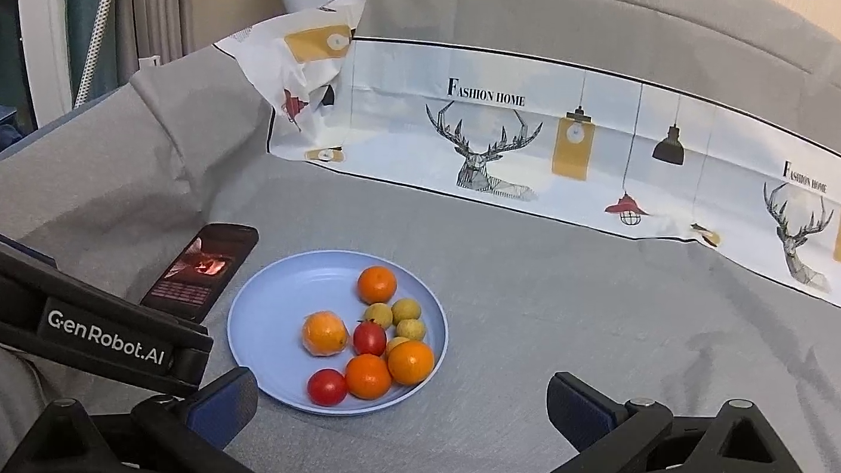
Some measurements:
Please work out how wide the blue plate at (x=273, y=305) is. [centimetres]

Approx. 19.4 centimetres

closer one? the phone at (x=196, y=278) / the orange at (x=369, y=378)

The orange

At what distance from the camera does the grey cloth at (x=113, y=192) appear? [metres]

Approx. 0.352 metres

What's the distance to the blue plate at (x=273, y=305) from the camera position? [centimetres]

Approx. 41.2 centimetres

